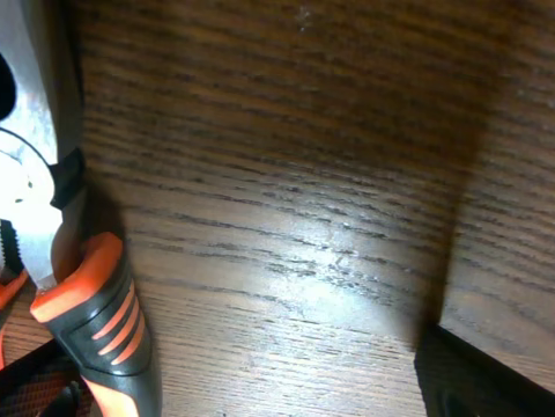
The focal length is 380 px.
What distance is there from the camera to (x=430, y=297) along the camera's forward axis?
0.09 m

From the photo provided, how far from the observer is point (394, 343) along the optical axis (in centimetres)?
10.0

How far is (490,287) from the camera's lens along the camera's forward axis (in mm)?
90

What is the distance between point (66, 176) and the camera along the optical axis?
6.0cm

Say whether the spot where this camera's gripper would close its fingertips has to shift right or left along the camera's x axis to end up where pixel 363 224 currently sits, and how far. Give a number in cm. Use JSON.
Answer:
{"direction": "right", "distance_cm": 2.3}

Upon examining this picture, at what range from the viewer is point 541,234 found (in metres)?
0.08

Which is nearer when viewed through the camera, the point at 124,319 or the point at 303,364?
the point at 124,319

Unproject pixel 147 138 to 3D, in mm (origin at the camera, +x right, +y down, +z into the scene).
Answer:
(-24, -13, 67)

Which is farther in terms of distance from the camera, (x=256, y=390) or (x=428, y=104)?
(x=256, y=390)

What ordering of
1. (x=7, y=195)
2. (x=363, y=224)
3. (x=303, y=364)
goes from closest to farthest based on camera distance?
(x=7, y=195) < (x=363, y=224) < (x=303, y=364)

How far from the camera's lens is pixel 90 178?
2.78 inches

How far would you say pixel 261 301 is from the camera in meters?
0.09

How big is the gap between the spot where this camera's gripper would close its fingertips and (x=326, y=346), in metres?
0.02

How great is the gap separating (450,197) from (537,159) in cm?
1.6

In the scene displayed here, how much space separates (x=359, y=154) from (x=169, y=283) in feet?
0.17

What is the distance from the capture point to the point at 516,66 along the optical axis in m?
0.06

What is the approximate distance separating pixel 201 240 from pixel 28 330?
0.06m

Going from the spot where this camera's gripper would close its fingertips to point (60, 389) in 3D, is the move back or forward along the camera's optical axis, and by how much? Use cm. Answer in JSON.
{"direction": "back", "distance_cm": 1.9}

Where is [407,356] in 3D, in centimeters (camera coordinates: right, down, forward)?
(3.5, 4.0, 10.3)

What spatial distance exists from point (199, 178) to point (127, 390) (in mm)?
49

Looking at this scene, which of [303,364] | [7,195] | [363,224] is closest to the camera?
[7,195]

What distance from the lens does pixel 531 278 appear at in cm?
8.9

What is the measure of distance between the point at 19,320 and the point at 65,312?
0.04m

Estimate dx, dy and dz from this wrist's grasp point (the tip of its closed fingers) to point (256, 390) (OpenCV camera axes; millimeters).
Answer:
(-1, 19, 15)

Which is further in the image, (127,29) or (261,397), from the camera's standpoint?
(261,397)

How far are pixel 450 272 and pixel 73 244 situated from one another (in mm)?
80

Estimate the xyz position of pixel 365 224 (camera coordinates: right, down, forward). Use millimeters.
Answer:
(18, 3, 79)
